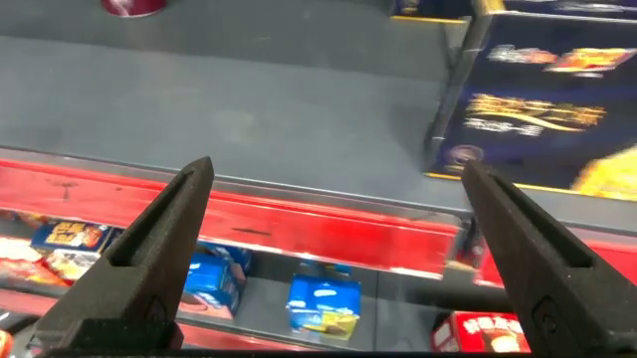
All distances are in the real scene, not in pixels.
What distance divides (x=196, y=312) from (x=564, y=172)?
53.5 cm

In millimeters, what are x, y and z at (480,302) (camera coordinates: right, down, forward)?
(281, 215, 557)

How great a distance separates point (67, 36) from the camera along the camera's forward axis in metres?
0.317

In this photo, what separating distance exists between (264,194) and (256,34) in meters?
0.199

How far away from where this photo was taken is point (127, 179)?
212 millimetres

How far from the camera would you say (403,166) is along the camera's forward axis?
0.707 ft

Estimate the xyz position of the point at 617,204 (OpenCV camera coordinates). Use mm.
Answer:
(180, 16, 193)

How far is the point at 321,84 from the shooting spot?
0.275m

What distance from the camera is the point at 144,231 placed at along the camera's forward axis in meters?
0.086

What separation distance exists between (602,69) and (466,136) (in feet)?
0.203

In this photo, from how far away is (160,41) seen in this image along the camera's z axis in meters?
0.315

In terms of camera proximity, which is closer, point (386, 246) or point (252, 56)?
point (386, 246)

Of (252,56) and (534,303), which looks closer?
(534,303)

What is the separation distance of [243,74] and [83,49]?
0.160m

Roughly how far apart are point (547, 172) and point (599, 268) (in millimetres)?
133

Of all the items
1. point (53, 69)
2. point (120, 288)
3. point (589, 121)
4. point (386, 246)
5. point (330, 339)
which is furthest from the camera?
point (330, 339)

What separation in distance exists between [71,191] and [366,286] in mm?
477

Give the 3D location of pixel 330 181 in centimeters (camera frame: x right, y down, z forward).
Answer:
(0.9, 0.2, 20.8)

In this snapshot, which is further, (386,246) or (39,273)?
(39,273)

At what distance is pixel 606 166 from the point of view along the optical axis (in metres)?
0.177

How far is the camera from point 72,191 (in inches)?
8.68

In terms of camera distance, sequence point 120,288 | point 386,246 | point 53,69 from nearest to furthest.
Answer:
point 120,288 → point 386,246 → point 53,69

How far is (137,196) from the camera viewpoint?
21.4 centimetres
